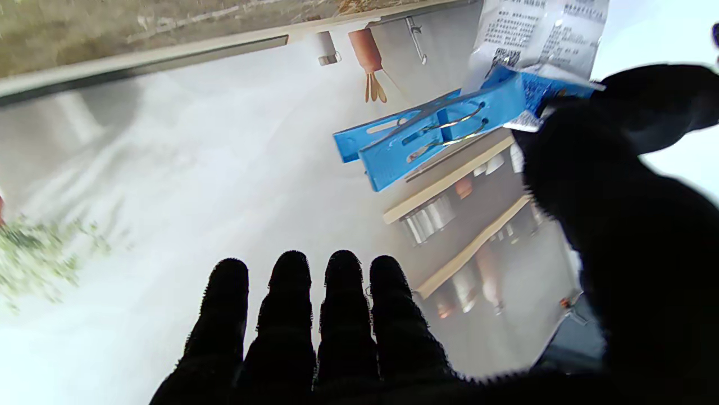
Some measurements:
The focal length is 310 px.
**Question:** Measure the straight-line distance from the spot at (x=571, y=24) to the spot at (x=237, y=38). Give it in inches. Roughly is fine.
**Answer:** I get 19 in.

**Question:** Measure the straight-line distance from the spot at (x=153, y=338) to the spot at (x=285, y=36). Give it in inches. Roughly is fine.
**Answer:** I get 23 in.

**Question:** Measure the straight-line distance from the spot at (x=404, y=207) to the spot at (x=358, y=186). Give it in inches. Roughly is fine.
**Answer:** I get 5 in.

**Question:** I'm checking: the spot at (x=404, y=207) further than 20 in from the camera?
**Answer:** Yes.

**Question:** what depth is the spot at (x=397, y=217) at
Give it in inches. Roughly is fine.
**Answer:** It's roughly 29 in from the lens.

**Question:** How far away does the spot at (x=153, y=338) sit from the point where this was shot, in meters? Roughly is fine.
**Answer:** The depth is 0.50 m.

